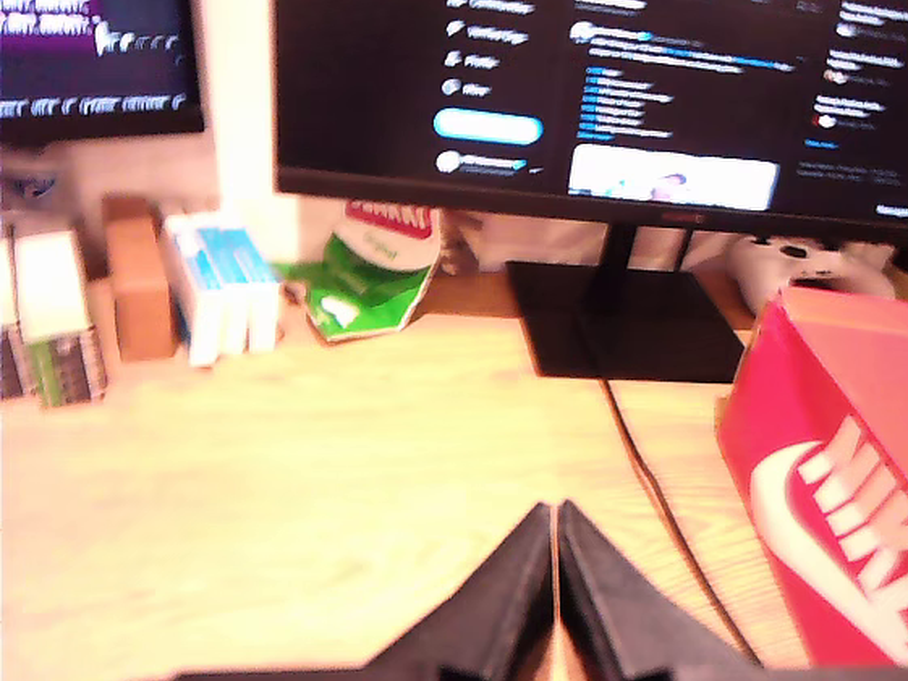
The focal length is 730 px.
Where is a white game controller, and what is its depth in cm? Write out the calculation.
Position in the image: (774, 264)
Edge pixels: (733, 277), (865, 262)
Size in pixels = sqrt((865 - 733)^2 + (277 - 262)^2) = 133 px
Real size ≈ 12.8 cm
Depth = focal length * real size / size in pixels = 730 * 12.8 / 133 = 70.3 cm
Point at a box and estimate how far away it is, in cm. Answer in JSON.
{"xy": [146, 325], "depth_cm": 46.3}
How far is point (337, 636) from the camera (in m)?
0.33
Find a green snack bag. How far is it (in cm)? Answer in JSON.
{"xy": [364, 290], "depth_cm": 56.7}
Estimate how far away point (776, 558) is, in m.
0.40
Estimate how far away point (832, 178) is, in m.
0.53
